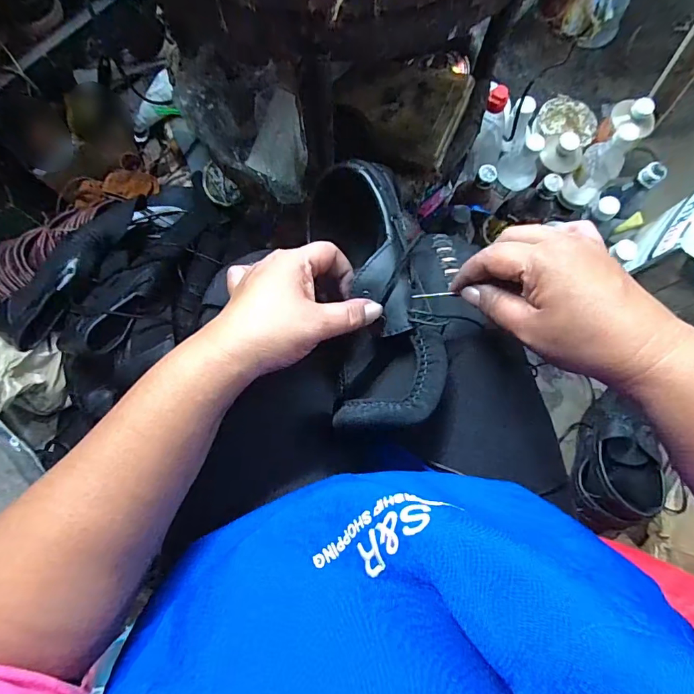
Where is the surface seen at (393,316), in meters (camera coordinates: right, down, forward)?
(0.034, -0.022, 0.319)

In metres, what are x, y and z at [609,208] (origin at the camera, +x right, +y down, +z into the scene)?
(0.388, -0.204, 0.646)

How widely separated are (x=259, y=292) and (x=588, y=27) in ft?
1.196

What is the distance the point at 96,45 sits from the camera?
725mm

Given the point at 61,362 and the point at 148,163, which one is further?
the point at 148,163

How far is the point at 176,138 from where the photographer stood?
0.798 metres

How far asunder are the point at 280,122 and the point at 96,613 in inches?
17.67

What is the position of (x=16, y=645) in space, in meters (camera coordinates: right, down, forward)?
(-0.154, 0.139, 0.199)

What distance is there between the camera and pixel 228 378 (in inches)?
9.97

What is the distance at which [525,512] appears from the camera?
0.273 m

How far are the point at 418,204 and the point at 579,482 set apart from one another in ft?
1.749

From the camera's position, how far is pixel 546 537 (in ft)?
0.834

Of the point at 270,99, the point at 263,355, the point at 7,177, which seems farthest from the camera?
the point at 7,177

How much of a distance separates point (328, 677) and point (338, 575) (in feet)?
0.130

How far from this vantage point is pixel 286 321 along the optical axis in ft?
0.871

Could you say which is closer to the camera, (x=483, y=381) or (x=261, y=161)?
(x=483, y=381)

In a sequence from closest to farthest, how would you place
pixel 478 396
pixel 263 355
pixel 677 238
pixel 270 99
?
1. pixel 263 355
2. pixel 478 396
3. pixel 270 99
4. pixel 677 238

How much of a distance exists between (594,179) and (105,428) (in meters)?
0.876

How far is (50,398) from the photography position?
2.279ft

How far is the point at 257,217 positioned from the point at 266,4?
1.582 ft

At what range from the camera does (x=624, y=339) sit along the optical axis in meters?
0.233

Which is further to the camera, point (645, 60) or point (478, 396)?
point (645, 60)

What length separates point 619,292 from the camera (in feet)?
0.791
